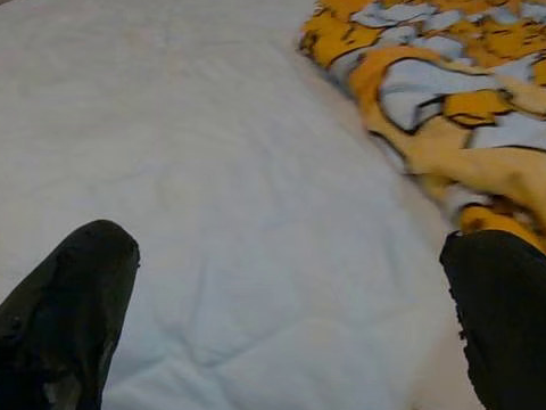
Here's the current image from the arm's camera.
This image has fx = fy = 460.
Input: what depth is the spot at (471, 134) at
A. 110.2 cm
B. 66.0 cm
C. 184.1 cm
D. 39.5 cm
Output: D
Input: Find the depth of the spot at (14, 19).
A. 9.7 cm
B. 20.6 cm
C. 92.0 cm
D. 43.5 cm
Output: C
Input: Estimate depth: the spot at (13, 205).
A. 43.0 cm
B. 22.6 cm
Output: A
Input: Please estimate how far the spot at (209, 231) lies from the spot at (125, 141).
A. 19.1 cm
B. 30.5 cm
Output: A
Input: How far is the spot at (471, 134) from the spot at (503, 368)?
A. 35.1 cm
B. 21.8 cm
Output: A
